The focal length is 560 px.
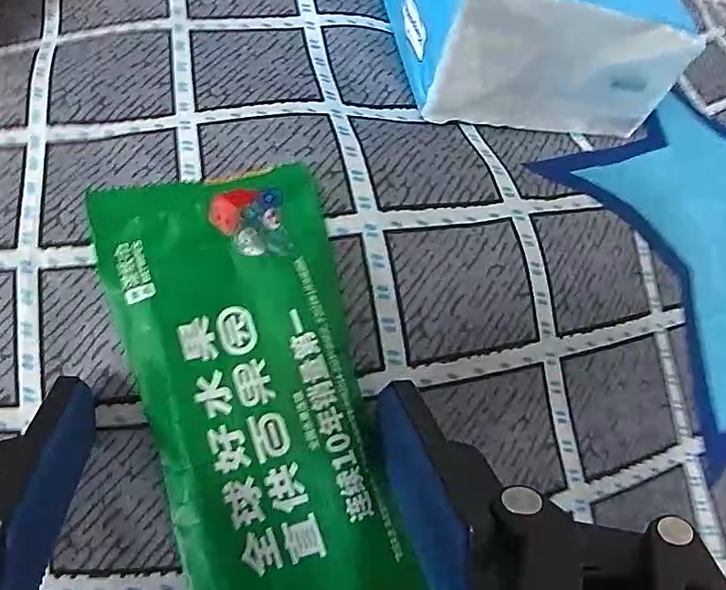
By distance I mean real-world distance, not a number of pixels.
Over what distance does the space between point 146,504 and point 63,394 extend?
0.098 feet

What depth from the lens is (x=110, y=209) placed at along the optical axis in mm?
123

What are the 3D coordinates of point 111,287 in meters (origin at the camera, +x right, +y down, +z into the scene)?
(-0.056, -0.001, 0.118)

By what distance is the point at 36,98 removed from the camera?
0.134 metres

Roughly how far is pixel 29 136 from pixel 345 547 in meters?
0.132

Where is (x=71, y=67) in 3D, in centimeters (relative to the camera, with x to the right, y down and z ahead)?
(-8.5, -6.8, 14.1)

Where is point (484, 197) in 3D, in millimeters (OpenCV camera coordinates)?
(34, -26, 153)

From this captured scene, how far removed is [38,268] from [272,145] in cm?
6.9

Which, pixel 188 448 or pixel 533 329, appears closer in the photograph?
pixel 188 448

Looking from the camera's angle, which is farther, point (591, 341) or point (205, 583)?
point (591, 341)

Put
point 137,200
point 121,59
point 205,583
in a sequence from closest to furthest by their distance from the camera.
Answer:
point 205,583
point 137,200
point 121,59

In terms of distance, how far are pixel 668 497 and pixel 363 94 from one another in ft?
0.487

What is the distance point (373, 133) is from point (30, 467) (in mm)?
122

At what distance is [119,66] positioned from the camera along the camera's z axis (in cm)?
14.5

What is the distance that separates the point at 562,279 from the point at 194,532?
4.39 inches

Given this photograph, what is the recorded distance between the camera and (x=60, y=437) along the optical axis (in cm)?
8.7

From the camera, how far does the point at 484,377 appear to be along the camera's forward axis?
135 mm

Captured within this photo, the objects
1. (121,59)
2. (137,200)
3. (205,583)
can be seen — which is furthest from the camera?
(121,59)

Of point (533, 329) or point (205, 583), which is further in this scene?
point (533, 329)

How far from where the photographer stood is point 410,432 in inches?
4.00

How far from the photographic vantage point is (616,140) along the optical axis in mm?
179

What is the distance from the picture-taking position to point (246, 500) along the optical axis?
10.8cm

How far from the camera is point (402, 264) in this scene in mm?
140
